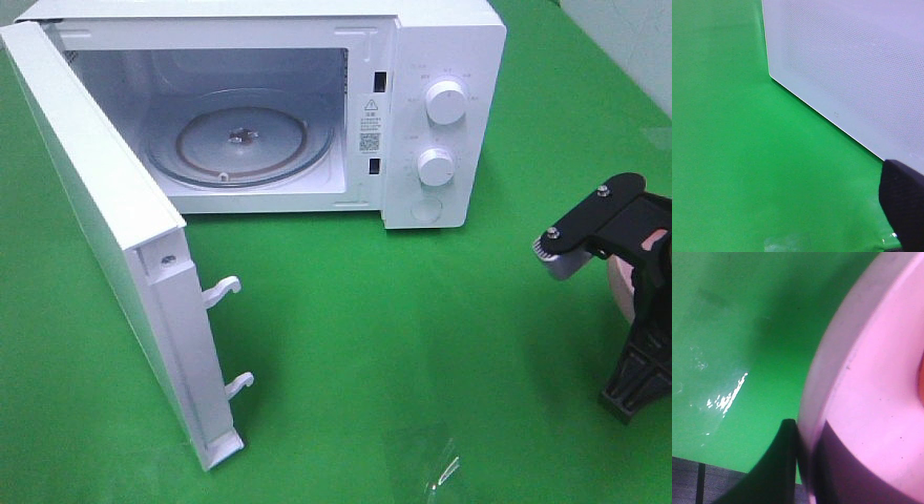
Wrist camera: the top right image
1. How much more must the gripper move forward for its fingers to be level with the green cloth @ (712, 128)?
approx. 34.2 cm
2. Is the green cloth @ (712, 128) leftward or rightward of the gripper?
left
